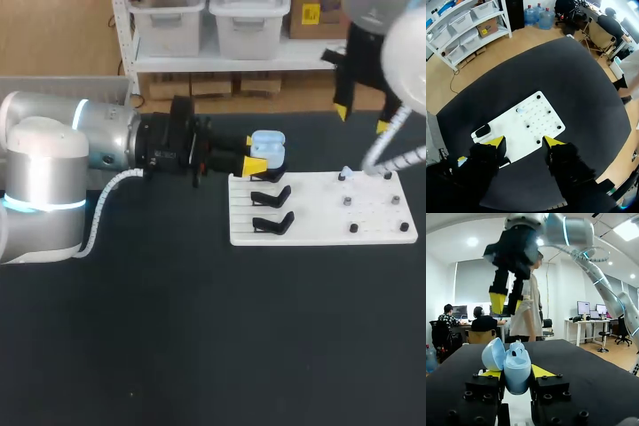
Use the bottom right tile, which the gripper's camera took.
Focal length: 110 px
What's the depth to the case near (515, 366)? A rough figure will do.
9 centimetres
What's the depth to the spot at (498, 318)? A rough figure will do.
266 centimetres
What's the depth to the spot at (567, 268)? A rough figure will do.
294 centimetres
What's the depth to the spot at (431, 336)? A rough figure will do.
174 centimetres
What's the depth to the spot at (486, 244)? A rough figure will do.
200 centimetres
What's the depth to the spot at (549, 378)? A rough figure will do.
8 centimetres
